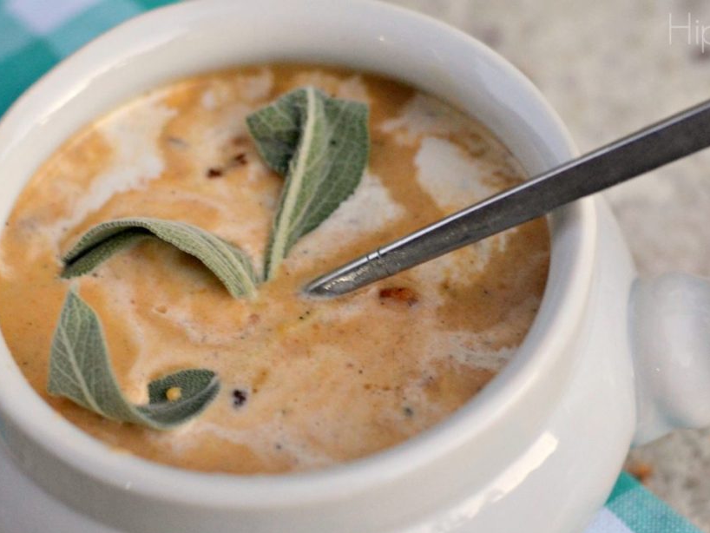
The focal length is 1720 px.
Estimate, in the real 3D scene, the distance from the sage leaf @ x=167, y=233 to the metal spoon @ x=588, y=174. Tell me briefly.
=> They're about 80 mm apart.
